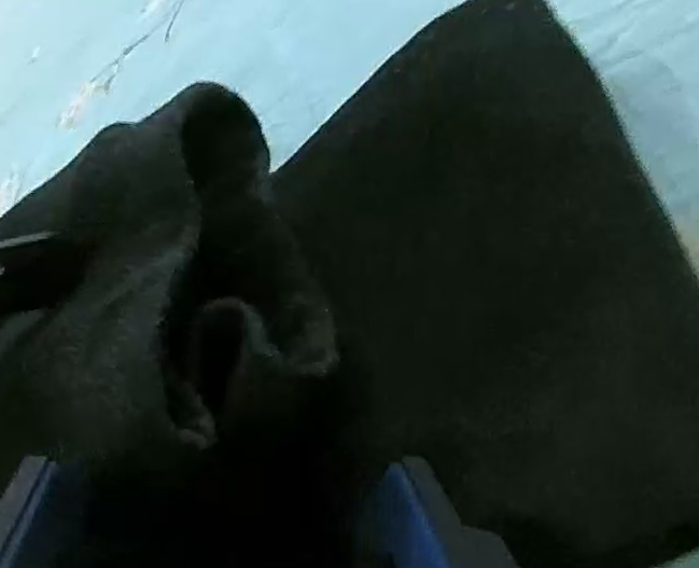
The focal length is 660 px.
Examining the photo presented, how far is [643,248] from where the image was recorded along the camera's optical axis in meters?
0.120

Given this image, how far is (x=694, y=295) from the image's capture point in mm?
116

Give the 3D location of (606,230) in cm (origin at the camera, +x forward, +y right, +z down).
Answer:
(12.3, 5.1, -1.0)

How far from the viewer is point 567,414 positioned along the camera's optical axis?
0.116 metres

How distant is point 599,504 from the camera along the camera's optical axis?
110mm

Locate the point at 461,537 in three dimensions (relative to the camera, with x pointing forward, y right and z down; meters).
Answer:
(0.088, 0.017, 0.035)

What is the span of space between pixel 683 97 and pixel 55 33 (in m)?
0.481

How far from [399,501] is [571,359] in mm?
43

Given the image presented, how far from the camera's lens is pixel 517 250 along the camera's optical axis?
0.129 m

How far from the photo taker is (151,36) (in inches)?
13.84

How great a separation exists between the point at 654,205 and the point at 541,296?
3.0 cm

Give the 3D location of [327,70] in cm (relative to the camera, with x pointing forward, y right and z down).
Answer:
(23.7, -0.6, -7.8)

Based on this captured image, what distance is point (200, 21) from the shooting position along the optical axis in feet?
1.065

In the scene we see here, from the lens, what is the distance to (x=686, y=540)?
0.107 m

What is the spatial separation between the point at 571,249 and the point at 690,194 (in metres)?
0.042

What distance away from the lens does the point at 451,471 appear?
0.120 meters
